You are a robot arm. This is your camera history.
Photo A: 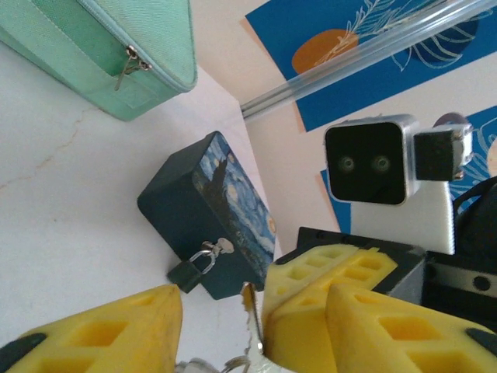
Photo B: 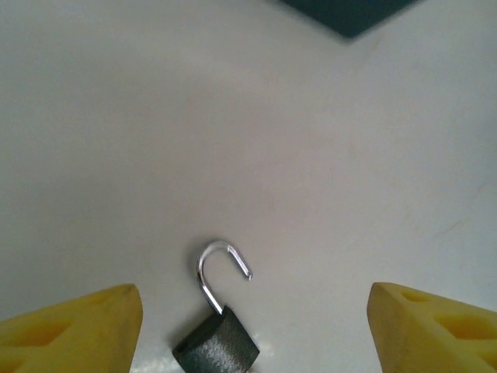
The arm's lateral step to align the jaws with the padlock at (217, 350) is 0.6 in left.
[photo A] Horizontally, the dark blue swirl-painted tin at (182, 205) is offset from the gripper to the left.
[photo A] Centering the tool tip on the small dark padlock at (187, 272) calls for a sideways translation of 2.6 in left.
